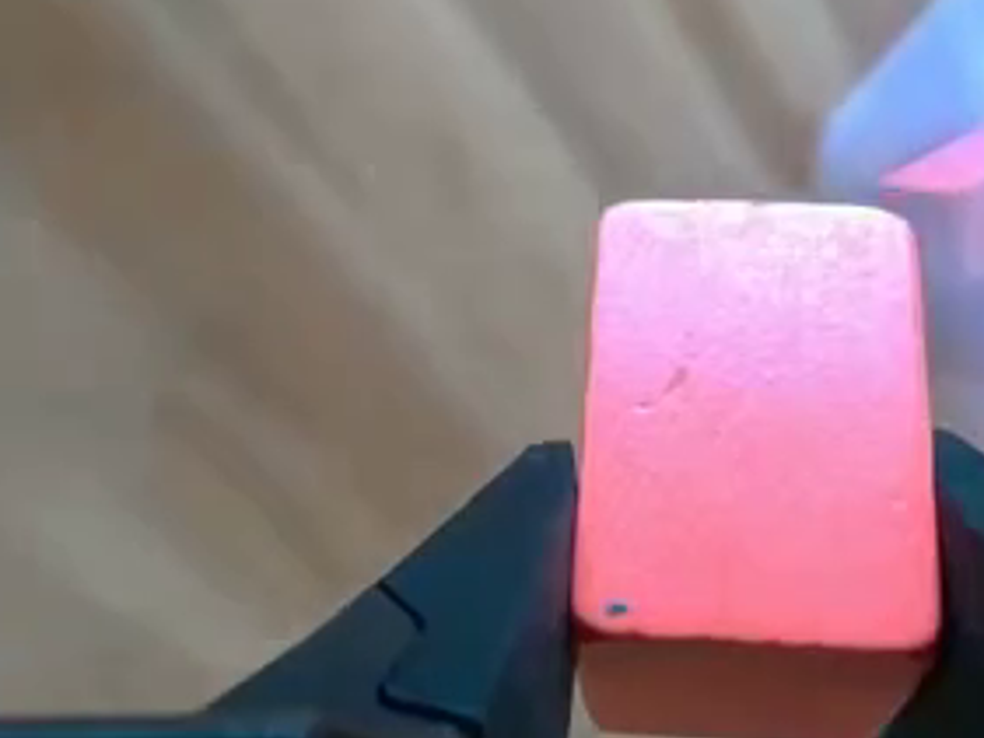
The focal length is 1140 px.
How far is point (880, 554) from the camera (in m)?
0.087
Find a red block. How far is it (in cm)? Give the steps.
Position in the image: (758, 473)
Edge pixels: (578, 462), (931, 480)
Span in the image = √((931 - 578)² + (480 - 462)²) = 353 px
Physical span ≈ 2.8 cm
Distance from the camera = focal length · physical span / span in the image = 1140 · 2.8 / 353 = 9.0 cm
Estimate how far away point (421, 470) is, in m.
0.261
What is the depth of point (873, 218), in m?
0.101
